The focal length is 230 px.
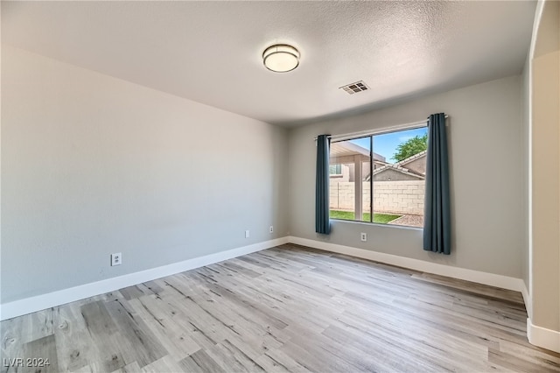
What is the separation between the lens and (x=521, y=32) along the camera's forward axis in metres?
1.90

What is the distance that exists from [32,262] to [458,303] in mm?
4178

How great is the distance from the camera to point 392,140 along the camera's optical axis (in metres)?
3.71

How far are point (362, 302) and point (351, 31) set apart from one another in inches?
99.1

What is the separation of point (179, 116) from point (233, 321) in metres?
2.70

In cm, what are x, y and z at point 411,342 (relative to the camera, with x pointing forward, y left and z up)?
(174, -99, -118)

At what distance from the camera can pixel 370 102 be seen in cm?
344

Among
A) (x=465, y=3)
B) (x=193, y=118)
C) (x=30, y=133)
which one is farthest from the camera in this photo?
(x=193, y=118)

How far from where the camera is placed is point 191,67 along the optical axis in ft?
8.09

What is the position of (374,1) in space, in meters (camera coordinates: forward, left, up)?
(1.60, -0.66, 1.28)

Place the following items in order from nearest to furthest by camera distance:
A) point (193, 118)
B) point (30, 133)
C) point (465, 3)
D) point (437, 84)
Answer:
point (465, 3) → point (30, 133) → point (437, 84) → point (193, 118)

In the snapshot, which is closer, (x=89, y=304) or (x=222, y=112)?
(x=89, y=304)

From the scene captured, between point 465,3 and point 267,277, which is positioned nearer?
point 465,3

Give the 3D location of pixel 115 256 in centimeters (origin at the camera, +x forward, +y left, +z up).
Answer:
(268, 191, -81)

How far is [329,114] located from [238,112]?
1.57 metres

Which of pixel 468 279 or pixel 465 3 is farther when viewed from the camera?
pixel 468 279

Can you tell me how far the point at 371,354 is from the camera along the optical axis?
1.62 meters

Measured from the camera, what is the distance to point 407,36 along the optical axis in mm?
1967

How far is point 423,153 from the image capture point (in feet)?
11.2

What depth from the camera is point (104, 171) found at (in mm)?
2615

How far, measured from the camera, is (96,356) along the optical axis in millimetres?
1588

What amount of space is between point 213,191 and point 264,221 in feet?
4.17

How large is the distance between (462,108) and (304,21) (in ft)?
8.16
